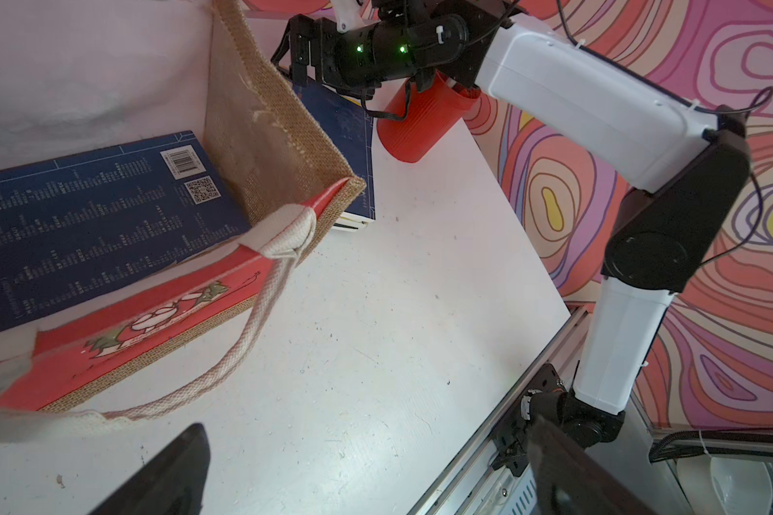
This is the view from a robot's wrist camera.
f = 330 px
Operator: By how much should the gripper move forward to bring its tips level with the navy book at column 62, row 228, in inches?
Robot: 6.9
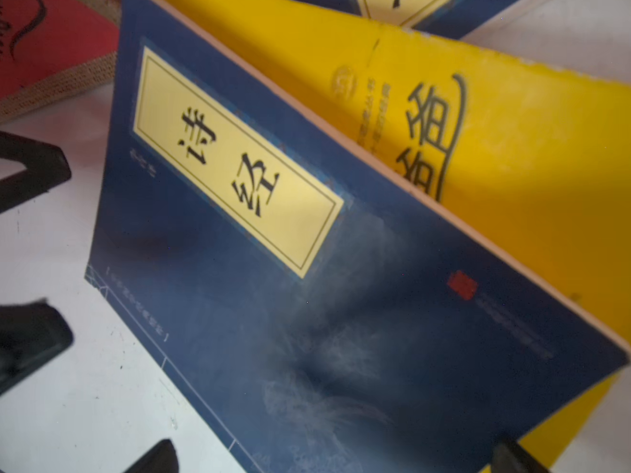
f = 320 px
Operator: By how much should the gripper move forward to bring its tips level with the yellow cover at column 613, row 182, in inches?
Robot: 0.7
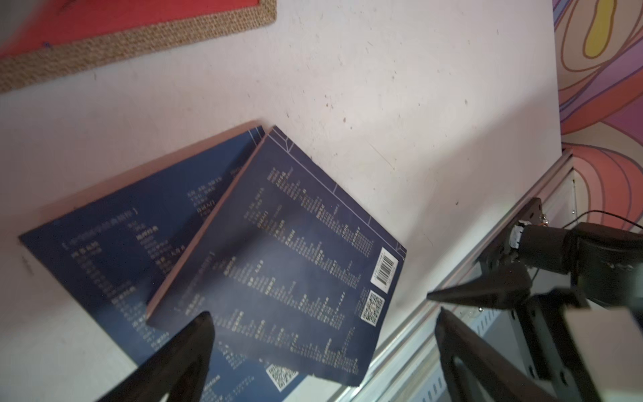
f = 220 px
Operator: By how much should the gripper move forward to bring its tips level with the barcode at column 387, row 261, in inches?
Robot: 4.4
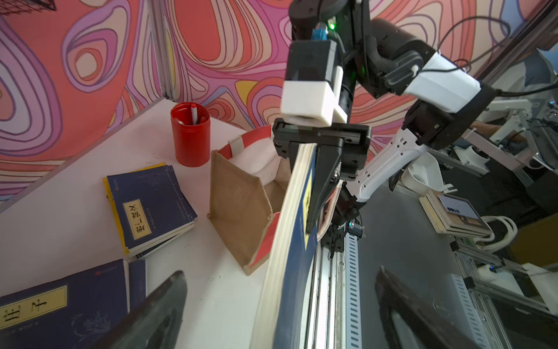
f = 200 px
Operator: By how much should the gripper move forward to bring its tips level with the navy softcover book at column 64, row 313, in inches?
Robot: 4.8
